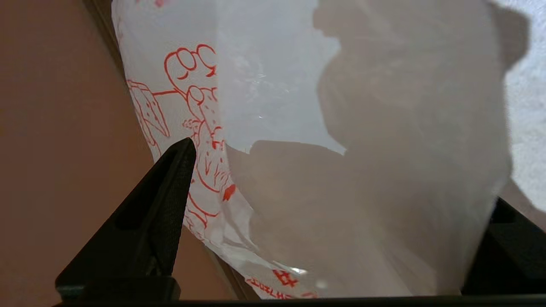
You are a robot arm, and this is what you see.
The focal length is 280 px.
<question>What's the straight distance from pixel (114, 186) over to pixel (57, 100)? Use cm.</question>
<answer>Around 13.1 cm, point to point.</answer>
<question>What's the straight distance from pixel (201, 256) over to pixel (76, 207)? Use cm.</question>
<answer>Around 19.8 cm, point to point.</answer>
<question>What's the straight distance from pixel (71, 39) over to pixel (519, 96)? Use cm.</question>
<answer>Around 51.2 cm, point to point.</answer>
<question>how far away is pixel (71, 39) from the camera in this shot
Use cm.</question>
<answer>Close to 38.4 cm.</answer>
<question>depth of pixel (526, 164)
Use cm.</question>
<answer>Looks like 22.6 cm.</answer>
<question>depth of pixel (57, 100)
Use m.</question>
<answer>Estimated at 0.356 m.</answer>
